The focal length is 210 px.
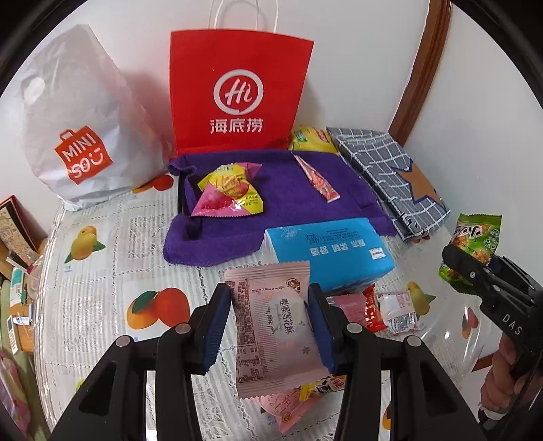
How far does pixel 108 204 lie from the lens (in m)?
0.293

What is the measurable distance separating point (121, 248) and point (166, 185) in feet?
0.480

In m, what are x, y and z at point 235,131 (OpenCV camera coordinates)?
(-0.059, -0.190, 0.344)

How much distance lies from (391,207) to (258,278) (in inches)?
13.64

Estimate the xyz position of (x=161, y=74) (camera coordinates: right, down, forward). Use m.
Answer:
(-0.206, -0.314, 0.276)

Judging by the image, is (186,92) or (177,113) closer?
(186,92)

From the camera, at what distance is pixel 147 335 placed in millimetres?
189

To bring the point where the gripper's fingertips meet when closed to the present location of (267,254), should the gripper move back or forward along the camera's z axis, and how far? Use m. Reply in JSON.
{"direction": "forward", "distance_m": 0.111}

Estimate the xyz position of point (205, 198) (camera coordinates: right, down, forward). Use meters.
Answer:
(-0.086, -0.052, 0.279)

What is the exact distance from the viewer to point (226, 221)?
0.304 metres

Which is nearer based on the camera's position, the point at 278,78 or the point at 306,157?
the point at 278,78

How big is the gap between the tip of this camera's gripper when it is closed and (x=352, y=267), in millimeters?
130

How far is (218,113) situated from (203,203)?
0.165m

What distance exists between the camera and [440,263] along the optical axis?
324mm

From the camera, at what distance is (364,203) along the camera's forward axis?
351mm

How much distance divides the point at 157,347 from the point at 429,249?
47.3 cm

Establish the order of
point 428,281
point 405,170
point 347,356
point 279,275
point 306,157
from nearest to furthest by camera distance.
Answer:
point 347,356 → point 279,275 → point 428,281 → point 306,157 → point 405,170

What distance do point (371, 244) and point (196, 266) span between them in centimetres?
22.3

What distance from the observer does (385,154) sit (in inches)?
18.74

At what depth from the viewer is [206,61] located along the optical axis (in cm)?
22.2

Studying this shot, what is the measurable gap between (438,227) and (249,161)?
45.4 centimetres

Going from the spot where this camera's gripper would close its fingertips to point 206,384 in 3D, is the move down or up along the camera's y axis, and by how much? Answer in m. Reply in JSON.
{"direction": "down", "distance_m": 0.119}

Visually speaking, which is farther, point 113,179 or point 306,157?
point 306,157

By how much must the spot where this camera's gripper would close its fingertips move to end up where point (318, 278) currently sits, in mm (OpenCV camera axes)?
(52, 9, 75)

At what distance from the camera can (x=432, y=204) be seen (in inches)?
15.79

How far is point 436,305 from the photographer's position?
0.259 m

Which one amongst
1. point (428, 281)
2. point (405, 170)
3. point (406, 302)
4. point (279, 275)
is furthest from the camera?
point (405, 170)
